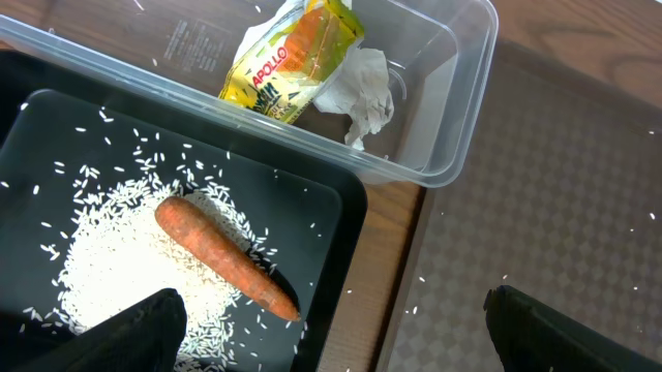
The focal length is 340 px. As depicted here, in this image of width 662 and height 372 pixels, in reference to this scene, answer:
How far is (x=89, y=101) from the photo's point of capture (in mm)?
249

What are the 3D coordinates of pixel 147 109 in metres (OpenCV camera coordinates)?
(-0.139, -0.058, 0.249)

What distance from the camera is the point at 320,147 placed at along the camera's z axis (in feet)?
0.618

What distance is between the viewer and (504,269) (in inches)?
11.77

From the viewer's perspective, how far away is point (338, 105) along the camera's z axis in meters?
0.270

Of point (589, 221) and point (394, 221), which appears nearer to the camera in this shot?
point (394, 221)

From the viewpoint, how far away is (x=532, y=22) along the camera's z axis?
0.338m

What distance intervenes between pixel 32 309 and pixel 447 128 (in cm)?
30.6

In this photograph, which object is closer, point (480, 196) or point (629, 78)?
point (480, 196)

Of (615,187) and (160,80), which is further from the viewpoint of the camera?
(615,187)

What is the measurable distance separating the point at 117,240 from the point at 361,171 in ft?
0.604

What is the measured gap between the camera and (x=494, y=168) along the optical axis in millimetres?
309

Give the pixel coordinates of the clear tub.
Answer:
[454, 114]

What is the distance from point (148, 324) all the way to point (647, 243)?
43.6 centimetres

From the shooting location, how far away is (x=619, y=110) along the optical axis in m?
0.344

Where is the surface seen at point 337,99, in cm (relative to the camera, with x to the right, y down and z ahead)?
(0.3, -6.9, 26.7)

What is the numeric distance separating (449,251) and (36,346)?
1.029ft

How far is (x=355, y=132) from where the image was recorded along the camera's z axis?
0.254m

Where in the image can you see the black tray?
(336, 211)
